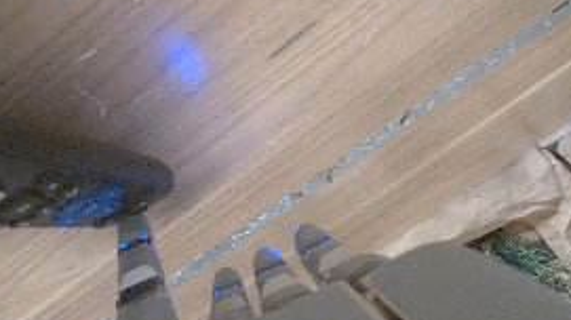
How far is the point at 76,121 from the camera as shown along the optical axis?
0.16 meters

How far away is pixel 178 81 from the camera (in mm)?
179

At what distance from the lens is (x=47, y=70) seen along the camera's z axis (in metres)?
0.14

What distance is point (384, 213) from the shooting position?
0.46m

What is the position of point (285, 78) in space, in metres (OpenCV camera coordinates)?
(-0.002, -0.033, 0.219)

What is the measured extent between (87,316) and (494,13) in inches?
11.32

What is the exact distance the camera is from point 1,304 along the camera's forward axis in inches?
8.39

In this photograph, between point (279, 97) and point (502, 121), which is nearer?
point (279, 97)

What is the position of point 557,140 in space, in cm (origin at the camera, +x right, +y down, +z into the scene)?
(29.3, -1.7, 58.9)

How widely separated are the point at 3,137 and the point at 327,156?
0.20 meters

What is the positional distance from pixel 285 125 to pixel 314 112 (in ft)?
0.06

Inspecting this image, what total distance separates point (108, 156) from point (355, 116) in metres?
0.16

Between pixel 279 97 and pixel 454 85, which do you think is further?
pixel 454 85

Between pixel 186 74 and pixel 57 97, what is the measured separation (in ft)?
0.16

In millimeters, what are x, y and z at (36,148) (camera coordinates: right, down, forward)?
(-79, -4, 139)

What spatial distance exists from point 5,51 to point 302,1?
0.357ft

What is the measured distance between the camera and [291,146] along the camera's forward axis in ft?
0.88

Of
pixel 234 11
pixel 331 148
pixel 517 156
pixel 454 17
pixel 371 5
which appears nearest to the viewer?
pixel 234 11

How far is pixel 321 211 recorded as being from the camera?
0.37 m

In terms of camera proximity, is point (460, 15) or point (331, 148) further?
point (331, 148)

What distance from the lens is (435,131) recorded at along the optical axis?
1.226ft

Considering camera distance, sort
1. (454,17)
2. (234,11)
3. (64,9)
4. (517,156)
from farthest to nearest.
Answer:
1. (517,156)
2. (454,17)
3. (234,11)
4. (64,9)

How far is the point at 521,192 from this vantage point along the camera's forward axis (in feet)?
1.85
